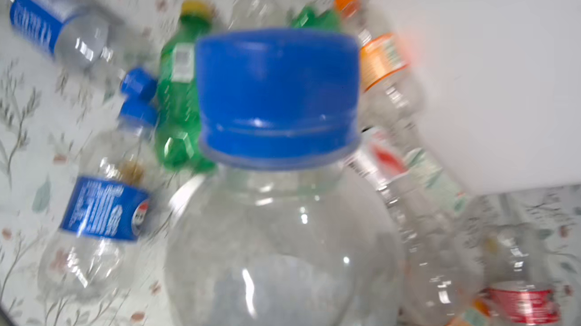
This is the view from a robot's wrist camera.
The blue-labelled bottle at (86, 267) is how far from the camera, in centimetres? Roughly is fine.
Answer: about 27 cm
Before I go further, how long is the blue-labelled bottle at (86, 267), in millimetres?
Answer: about 173 mm
